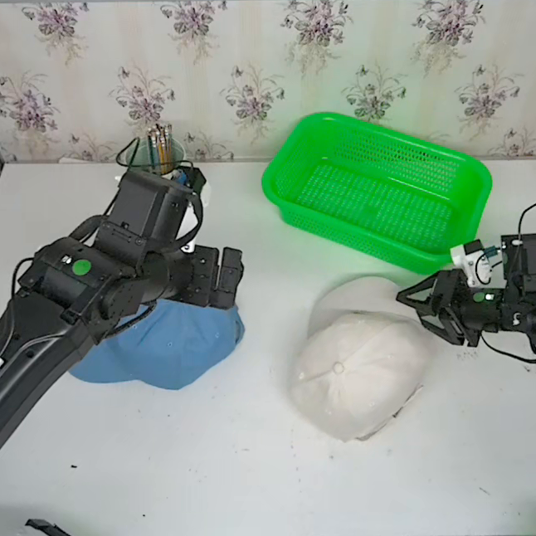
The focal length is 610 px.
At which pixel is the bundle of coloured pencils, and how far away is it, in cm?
(160, 138), 102.2 cm
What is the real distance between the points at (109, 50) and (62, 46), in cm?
8.3
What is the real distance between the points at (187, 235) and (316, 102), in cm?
63.5
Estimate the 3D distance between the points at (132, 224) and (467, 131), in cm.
88.9
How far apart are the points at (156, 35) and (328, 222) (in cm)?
44.8
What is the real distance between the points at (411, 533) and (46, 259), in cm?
60.8
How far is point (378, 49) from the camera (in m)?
1.097
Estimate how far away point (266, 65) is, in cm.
111.5
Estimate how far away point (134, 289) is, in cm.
51.9
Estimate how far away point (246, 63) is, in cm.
111.0
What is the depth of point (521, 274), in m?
0.751
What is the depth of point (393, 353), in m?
0.815
